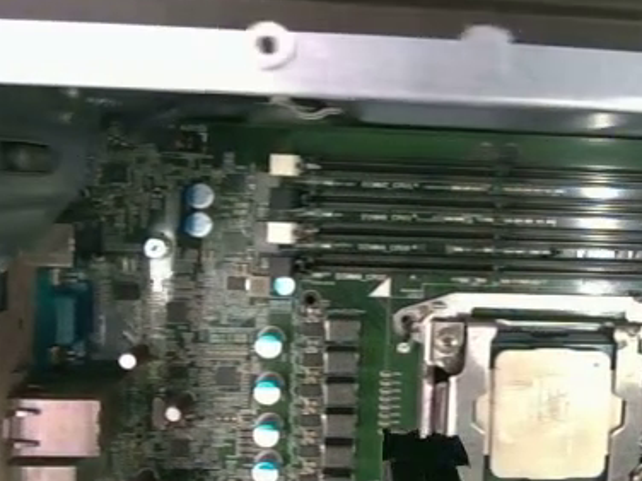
Quick one: depth of point (536, 336) in inches? Roughly is fine. Leave out the unit. 9
20 inches — is point (60, 261) closer than that to the camera? (Y/N) Y
What's the camera's distance to point (53, 268) in inches? Roughly is fine. Leave out the unit. 9
How far does point (320, 140) lie from the point of view of this shot in inches? Roughly is fine. Leave out the unit. 9
From where this photo was taken, how far away is point (525, 280) in inches? Roughly is fine. Leave out the unit. 9
